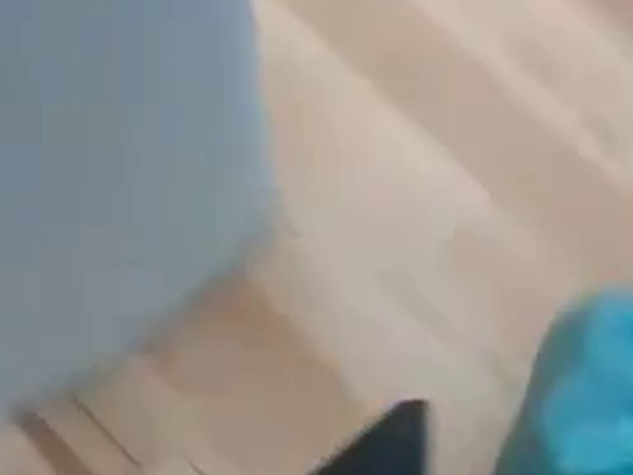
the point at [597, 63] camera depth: 34.1 centimeters.
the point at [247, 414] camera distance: 28.3 centimeters.
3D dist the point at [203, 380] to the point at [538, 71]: 18.1 centimeters.
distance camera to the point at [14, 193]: 20.6 centimeters.
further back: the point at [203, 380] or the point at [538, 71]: The point at [538, 71].
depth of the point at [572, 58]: 34.4 centimeters.
